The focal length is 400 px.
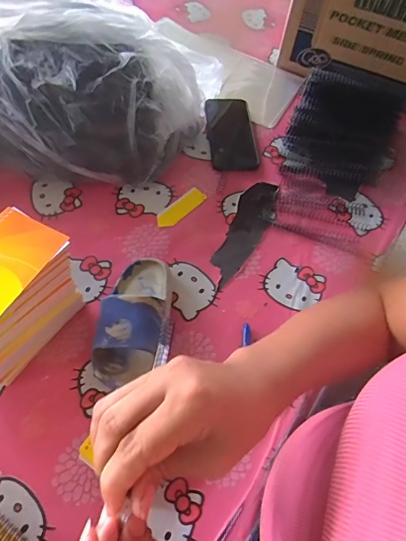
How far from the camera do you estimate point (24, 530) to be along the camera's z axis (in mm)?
387

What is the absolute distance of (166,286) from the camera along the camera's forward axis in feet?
1.64

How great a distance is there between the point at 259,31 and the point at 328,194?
49.5 cm

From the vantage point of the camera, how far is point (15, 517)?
39.3 centimetres

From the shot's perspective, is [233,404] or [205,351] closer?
[233,404]

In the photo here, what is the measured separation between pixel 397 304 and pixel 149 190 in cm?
40.2

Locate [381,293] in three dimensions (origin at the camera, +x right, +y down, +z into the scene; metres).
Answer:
(0.163, 0.021, 0.369)

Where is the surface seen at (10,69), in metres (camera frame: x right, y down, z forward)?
(-0.254, -0.265, 0.532)

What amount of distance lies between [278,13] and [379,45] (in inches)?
11.92

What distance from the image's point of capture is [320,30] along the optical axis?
728 millimetres

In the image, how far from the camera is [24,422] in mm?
439

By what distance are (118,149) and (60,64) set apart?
12.9cm

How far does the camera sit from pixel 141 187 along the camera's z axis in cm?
62.7

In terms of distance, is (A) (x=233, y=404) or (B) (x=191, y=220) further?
(B) (x=191, y=220)

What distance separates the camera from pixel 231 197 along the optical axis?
62.7 centimetres

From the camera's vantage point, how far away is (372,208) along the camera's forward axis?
0.64 m

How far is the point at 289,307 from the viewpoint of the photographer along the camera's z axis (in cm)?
53.9

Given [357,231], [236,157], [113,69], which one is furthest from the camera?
[236,157]

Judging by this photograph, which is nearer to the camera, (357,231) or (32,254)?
(32,254)

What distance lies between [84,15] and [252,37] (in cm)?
48.3

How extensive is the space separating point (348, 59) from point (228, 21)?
0.32 metres

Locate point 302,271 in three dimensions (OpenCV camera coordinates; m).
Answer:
(0.141, 0.001, 0.571)

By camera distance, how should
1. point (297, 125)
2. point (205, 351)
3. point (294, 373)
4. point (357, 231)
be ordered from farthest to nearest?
point (297, 125), point (357, 231), point (205, 351), point (294, 373)
